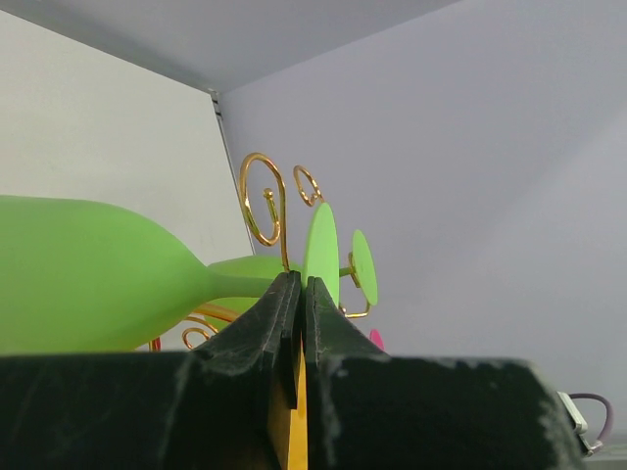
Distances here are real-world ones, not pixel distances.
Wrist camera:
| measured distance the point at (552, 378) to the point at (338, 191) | 64.4 centimetres |
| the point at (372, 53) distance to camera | 82.6 centimetres |
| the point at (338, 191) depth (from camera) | 89.7 centimetres |
